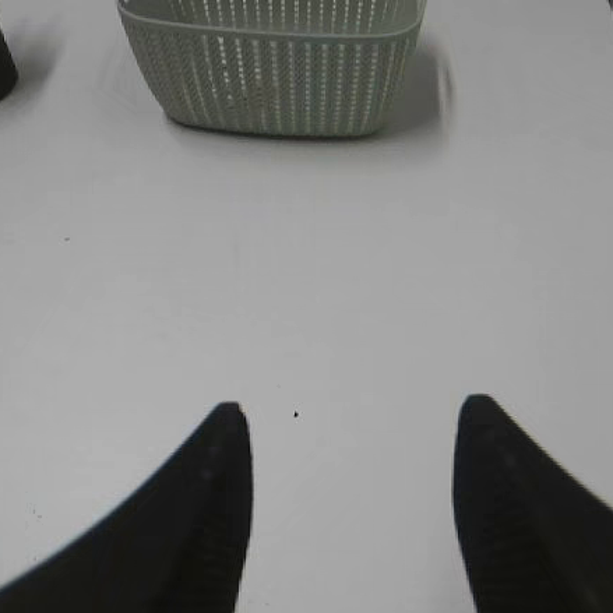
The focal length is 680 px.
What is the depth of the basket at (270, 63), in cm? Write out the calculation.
True size: about 18.1 cm
Opposite edges: (140, 69), (405, 69)
Apparent size = 405 - 140 = 265 px
Distance from the camera = focal length * true size / apparent size = 680 * 18.1 / 265 = 46.4 cm
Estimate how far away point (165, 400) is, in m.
0.377
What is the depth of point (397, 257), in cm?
44.4
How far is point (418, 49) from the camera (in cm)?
58.0
